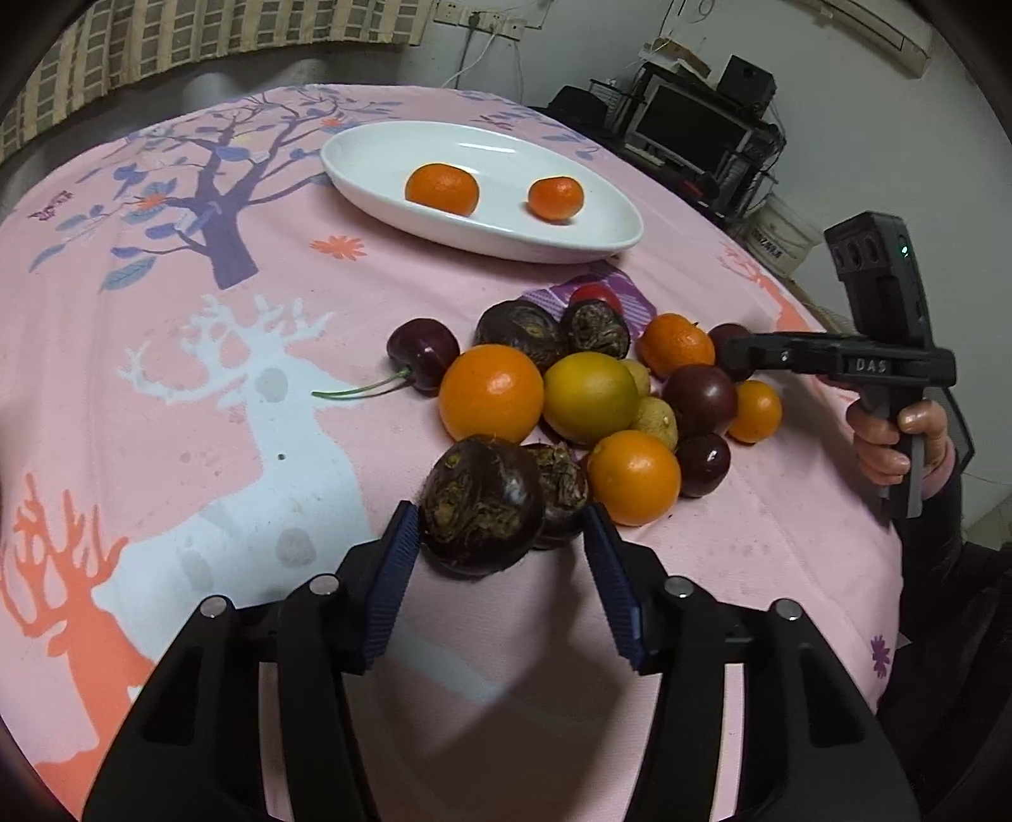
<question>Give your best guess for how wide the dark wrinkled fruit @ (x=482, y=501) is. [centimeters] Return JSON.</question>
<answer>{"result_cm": 3.5}</answer>
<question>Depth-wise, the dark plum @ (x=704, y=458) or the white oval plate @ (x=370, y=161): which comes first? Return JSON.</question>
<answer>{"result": "dark plum"}</answer>
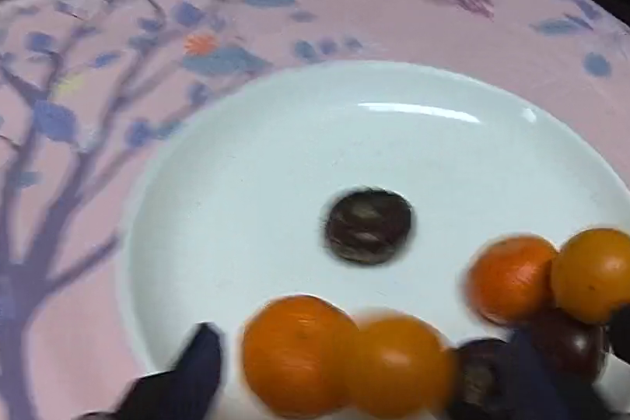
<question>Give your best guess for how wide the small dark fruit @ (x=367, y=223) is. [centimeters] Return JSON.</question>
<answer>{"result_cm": 3.9}</answer>
